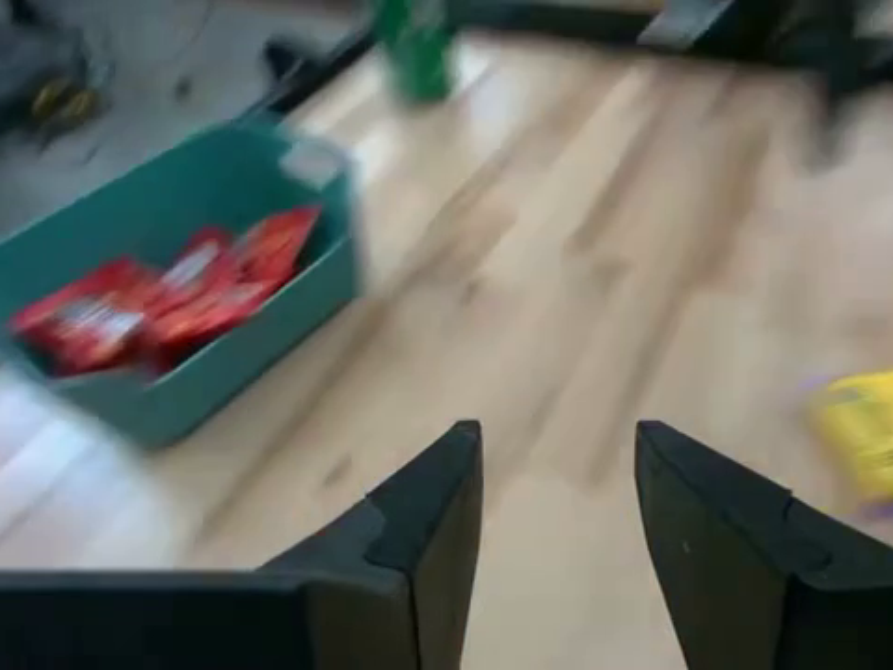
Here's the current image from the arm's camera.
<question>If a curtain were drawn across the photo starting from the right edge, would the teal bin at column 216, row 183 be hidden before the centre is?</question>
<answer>No</answer>
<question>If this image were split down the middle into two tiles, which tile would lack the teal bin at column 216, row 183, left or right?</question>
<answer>Right</answer>
